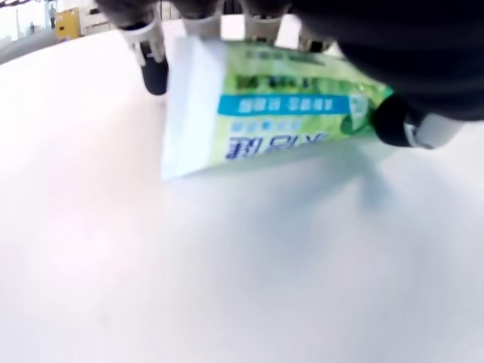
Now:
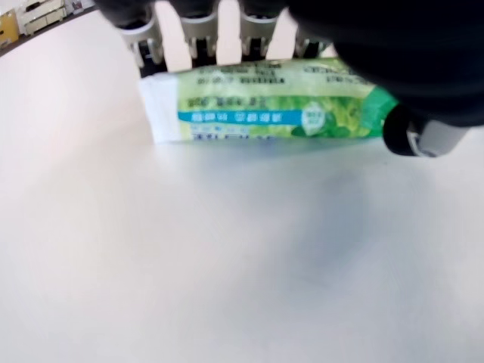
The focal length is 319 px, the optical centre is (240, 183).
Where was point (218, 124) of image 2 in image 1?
moved
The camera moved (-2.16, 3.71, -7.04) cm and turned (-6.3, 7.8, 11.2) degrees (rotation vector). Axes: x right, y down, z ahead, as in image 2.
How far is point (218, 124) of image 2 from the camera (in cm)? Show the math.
Match in image 1: it moved, so can't triangulate
Depth by eye ≈ 13.9 cm
